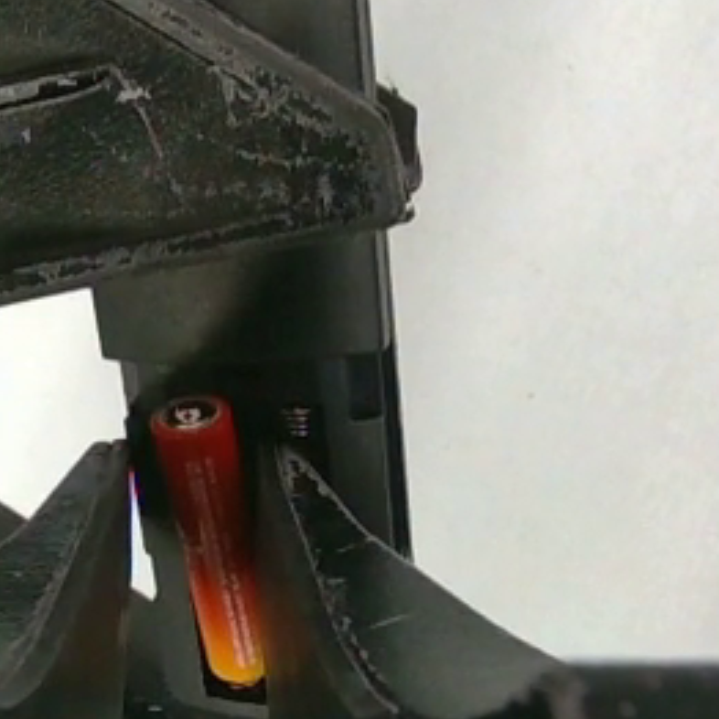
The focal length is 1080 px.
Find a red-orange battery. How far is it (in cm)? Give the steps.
Location: (193, 429)
Edges: (186, 399), (254, 685)
Size in the image = sqrt((254 - 186)**2 + (685 - 399)**2) = 294 px
Actual size ~ 3.9 cm
Distance = focal length * actual size / size in the image = 1080 * 3.9 / 294 = 14.3 cm
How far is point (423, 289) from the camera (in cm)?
33.6
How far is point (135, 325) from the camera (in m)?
0.140
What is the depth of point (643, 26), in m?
0.320
